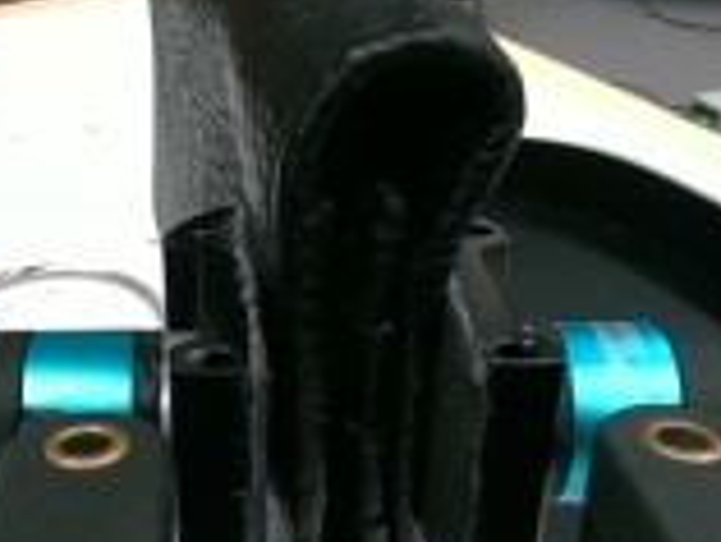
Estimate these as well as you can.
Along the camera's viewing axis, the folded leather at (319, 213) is 8.6 centimeters out.
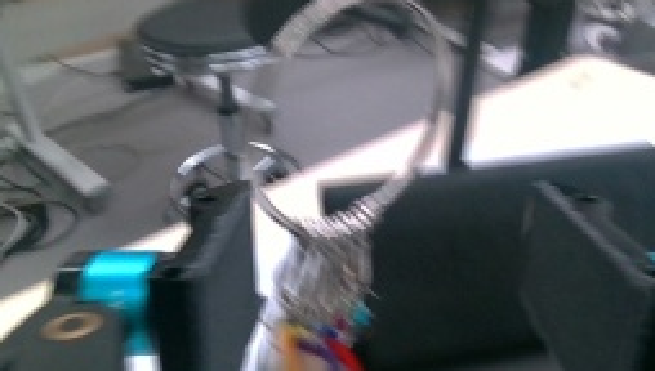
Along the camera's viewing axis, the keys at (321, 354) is 21.8 centimeters out.
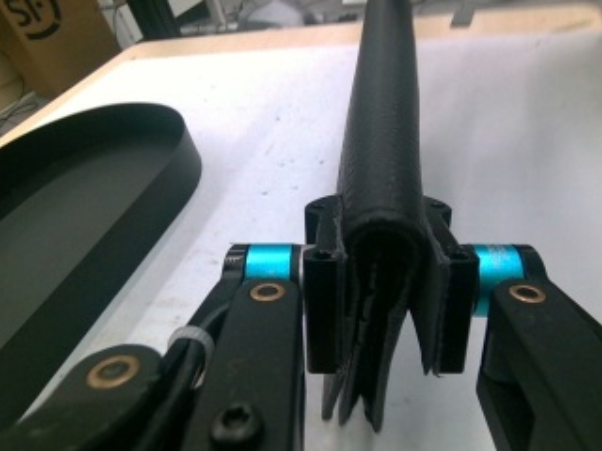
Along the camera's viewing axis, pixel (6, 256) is 27.2 centimeters out.
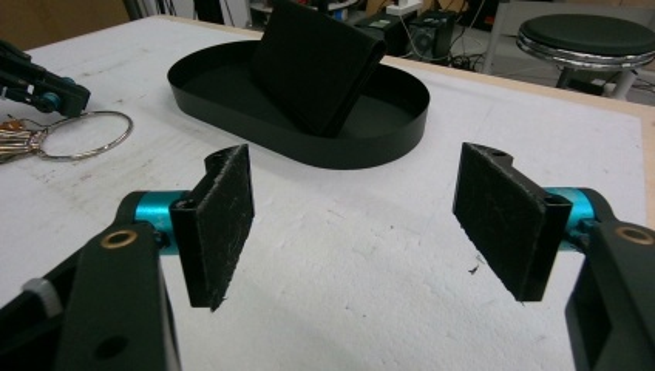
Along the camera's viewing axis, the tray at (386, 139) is 26.1 centimeters out.
